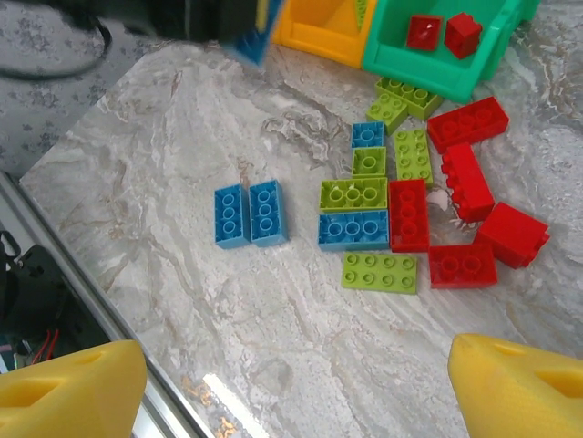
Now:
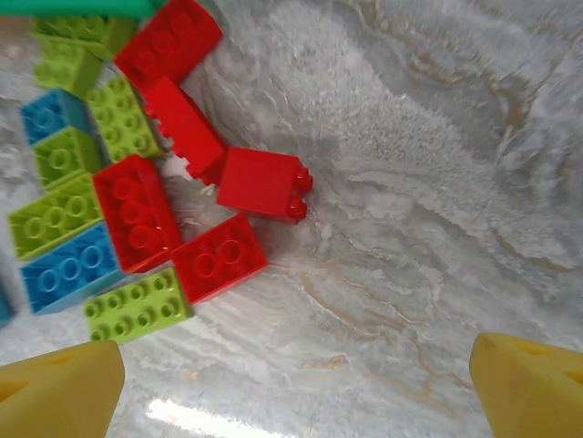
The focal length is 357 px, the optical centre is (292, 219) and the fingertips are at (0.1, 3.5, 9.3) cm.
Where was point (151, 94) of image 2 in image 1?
[451, 149]
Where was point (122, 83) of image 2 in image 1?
[423, 134]
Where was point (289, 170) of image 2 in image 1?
[539, 232]
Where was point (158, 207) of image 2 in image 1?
[426, 217]
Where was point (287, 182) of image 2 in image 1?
[534, 239]
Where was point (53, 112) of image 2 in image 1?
[374, 134]
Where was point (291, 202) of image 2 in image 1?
[532, 252]
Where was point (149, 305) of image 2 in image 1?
[392, 273]
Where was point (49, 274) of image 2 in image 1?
[336, 225]
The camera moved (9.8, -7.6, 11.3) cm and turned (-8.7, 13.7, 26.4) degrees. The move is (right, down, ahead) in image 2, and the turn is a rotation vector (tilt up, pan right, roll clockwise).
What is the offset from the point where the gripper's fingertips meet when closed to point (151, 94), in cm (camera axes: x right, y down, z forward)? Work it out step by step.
In image 1: (451, 149)
Lens distortion: small
Without the rotation = (451, 149) rotated by (8.7, -13.7, -26.4) degrees = (307, 53)
Shift in x = 307 - 151 = 156 px
Pixels from centre = 307 - 292 = 15 px
Depth = (focal length * move right - pixels from centre * move ahead) / shift = (357 * 9.8 - 15 * 11.3) / 156 = (3498.6 - 169.5) / 156 = 3329.1 / 156 = 21.3 cm
Right of the camera = (x - centre x) * depth / focal length = (151 - 292) * 21.3 / 357 = -8.4 cm
Down from the camera = (y - centre y) * depth / focal length = (94 - 219) * 21.3 / 357 = -7.5 cm
From the fingertips = (right, down, depth) - fingertips = (-8.4, -7.5, 21.3) - (0.1, 3.5, 9.3) = (-8.5, -11.0, 12.0) cm
If I closed now, would that point be between the fingertips? no
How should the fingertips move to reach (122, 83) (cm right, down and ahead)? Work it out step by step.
In image 1: (423, 134)
Lens distortion: small
Without the rotation = (423, 134) rotated by (8.7, -13.7, -26.4) degrees = (276, 49)
Shift in x = 276 - 122 = 154 px
Pixels from centre = 276 - 292 = -16 px
Depth = (focal length * move right - pixels from centre * move ahead) / shift = (357 * 9.8 - (-16) * 11.3) / 154 = (3498.6 - (-180.8)) / 154 = 3679.4 / 154 = 23.9 cm
Right of the camera ≈ -11.5 cm
Down from the camera ≈ -9.2 cm
From the fingertips = (right, down, depth) - fingertips = (-11.5, -9.2, 23.9) - (0.1, 3.5, 9.3) = (-11.6, -12.7, 14.6) cm
If I closed now, would that point be between the fingertips? no
